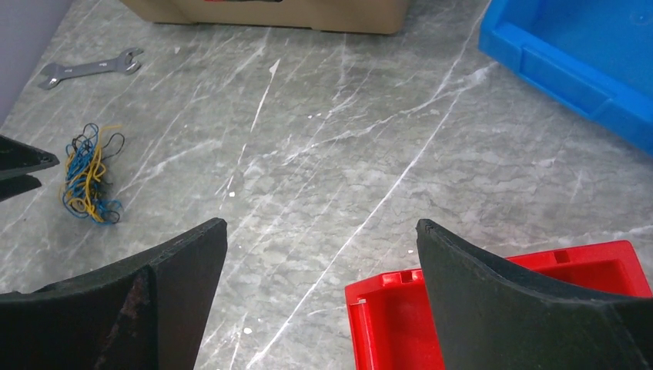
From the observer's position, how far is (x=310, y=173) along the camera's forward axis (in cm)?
34.9

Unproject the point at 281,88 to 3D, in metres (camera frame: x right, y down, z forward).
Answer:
(-0.061, -0.113, 0.396)

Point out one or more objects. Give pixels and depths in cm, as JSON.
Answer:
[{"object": "wrench", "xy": [92, 68], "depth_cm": 53.1}]

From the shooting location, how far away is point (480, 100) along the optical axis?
314mm

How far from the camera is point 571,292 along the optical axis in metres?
0.068

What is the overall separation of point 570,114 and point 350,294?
0.241 m

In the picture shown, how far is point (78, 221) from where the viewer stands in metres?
0.438

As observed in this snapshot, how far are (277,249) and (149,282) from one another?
0.251 meters

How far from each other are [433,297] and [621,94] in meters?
0.215

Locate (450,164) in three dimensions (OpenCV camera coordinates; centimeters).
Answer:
(10.7, -1.7, 30.5)

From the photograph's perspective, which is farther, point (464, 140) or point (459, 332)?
point (464, 140)

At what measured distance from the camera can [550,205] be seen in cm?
26.8

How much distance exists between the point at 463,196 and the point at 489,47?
0.131m

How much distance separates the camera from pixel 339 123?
355 millimetres

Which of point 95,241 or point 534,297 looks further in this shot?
point 95,241

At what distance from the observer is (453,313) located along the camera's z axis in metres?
0.103

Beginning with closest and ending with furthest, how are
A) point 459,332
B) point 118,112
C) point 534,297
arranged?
point 534,297 → point 459,332 → point 118,112

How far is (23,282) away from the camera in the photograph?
437 millimetres
